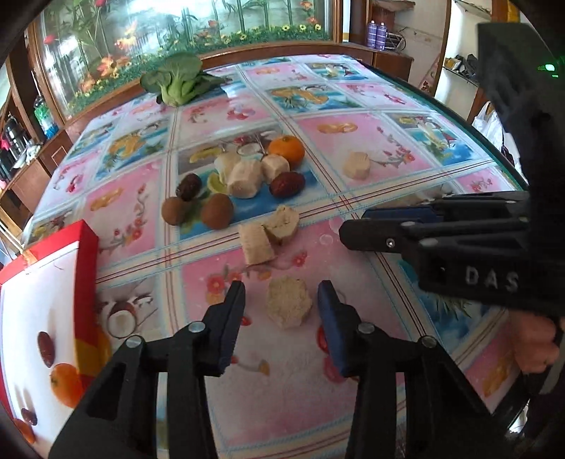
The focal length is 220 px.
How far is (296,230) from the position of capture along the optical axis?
0.145m

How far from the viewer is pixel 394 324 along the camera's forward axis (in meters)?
0.110

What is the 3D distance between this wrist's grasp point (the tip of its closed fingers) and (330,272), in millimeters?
33

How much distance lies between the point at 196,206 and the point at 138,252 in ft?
0.205

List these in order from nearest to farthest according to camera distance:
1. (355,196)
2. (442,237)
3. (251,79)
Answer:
(442,237) → (355,196) → (251,79)

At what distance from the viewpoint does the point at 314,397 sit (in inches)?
3.58

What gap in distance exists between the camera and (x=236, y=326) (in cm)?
9.4

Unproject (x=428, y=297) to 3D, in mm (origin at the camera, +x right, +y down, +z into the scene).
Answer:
(100, 43, 116)

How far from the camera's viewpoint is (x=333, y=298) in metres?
0.098

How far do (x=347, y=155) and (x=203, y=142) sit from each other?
0.160 m

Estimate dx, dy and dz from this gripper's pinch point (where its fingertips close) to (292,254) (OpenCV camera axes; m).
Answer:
(0.008, -0.021, 0.012)

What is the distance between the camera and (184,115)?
0.282m

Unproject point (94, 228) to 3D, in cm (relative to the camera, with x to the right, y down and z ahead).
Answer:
(-19.4, -0.5, 16.6)

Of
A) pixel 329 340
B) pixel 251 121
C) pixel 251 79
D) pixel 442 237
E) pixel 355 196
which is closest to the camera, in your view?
pixel 442 237

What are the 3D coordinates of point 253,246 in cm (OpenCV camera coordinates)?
(-1.5, 0.8, 12.2)

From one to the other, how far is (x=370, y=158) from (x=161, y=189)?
0.690ft

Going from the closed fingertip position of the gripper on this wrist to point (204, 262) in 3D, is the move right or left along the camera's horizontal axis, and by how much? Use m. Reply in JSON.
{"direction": "left", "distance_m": 0.051}

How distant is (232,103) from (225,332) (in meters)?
0.320

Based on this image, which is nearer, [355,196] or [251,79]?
[355,196]

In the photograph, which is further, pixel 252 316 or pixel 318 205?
pixel 318 205

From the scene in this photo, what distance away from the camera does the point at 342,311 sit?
0.088 m

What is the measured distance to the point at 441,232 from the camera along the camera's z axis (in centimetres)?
7.0

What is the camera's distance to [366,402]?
0.043 metres

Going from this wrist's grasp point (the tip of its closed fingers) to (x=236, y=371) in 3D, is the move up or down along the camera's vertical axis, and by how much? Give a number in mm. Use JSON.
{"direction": "down", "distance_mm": 42}

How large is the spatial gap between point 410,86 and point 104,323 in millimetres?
646

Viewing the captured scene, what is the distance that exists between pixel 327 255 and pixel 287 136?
0.351 feet
